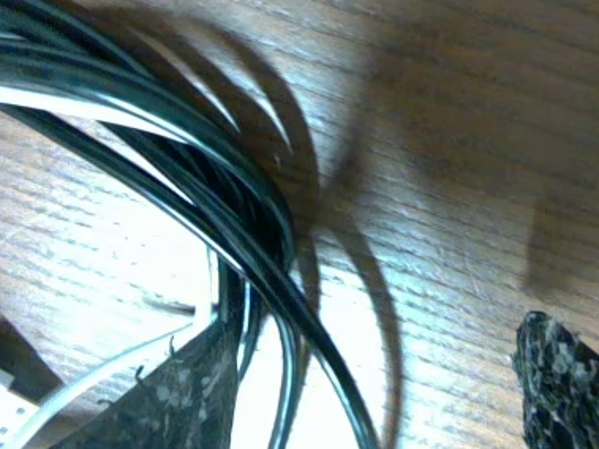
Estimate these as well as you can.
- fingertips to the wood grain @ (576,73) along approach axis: 2.3 centimeters
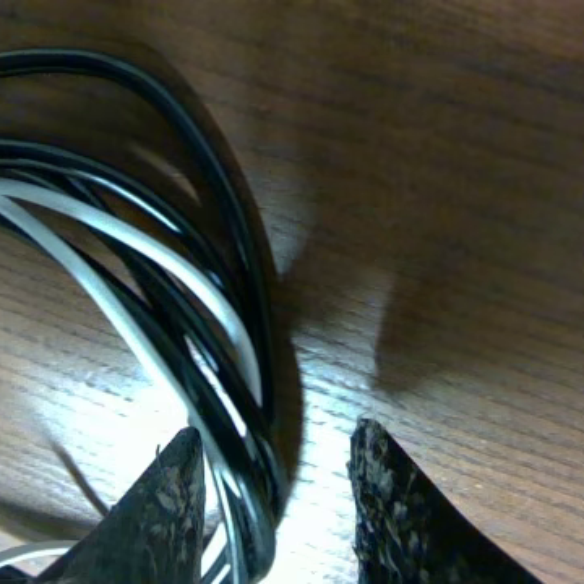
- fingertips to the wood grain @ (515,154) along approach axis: 1.9 centimeters
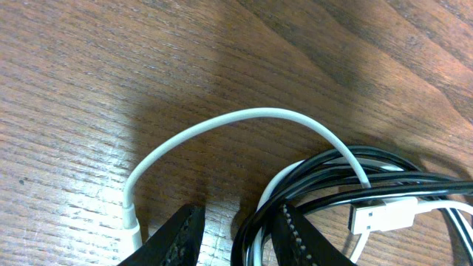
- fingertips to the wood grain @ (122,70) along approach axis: 1.6 centimeters
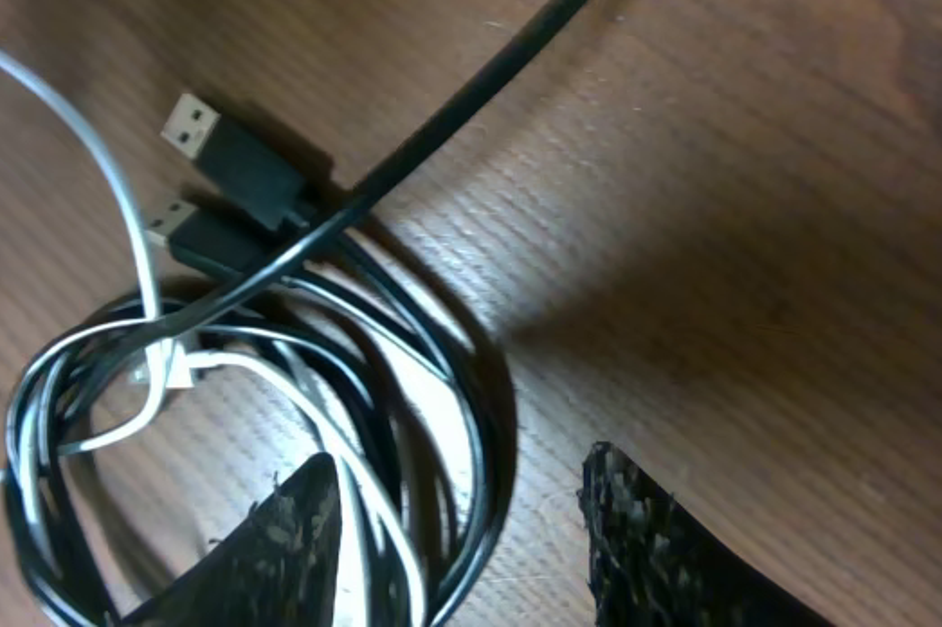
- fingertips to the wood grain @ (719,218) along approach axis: 3.3 centimeters
